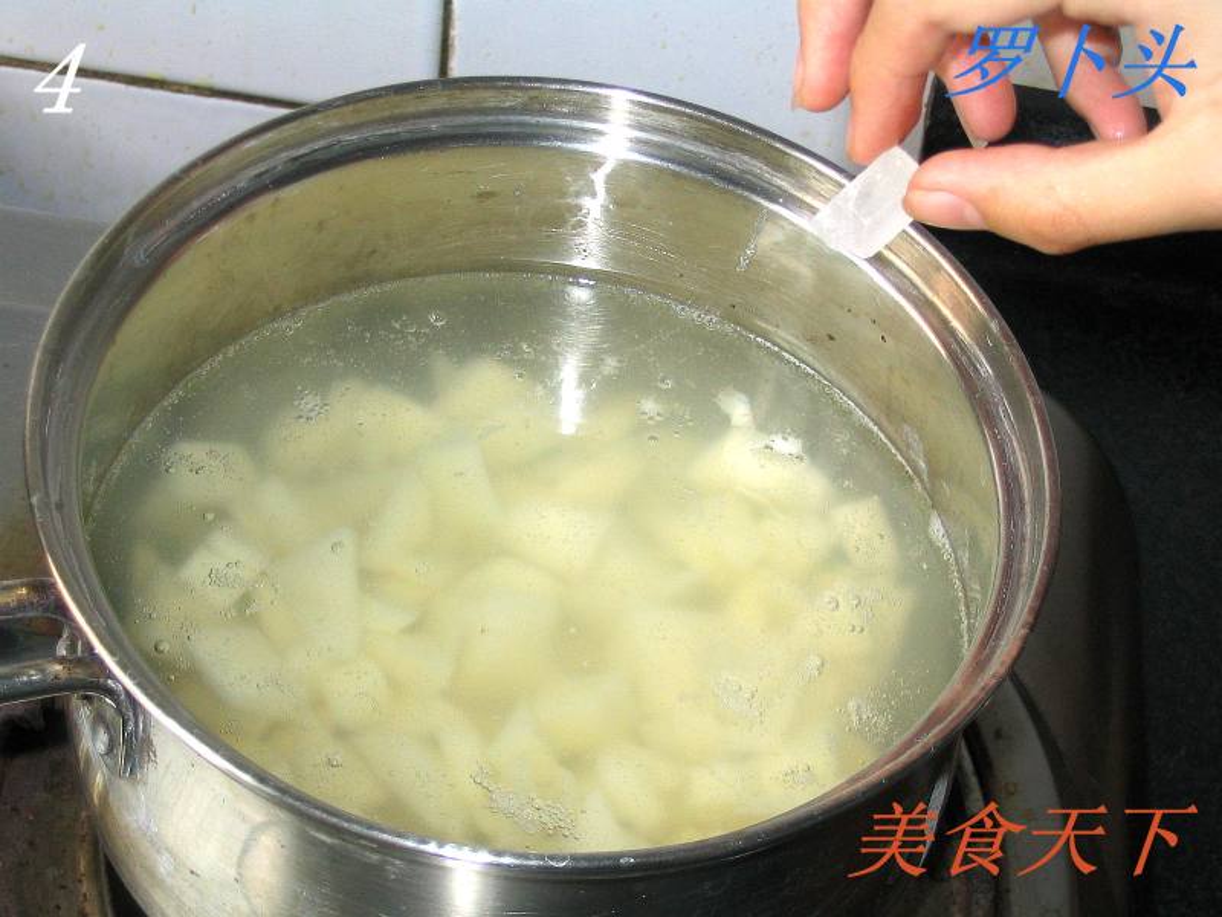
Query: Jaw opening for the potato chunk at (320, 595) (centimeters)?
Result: That'd be about 2.3 cm.
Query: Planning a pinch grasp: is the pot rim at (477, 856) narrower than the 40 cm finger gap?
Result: Yep.
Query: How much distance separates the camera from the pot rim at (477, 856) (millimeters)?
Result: The pot rim at (477, 856) sits about 353 mm away.
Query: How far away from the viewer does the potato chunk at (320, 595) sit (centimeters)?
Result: Roughly 48.6 cm.
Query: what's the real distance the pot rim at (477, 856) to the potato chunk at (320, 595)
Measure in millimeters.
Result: I'd say 144 mm.
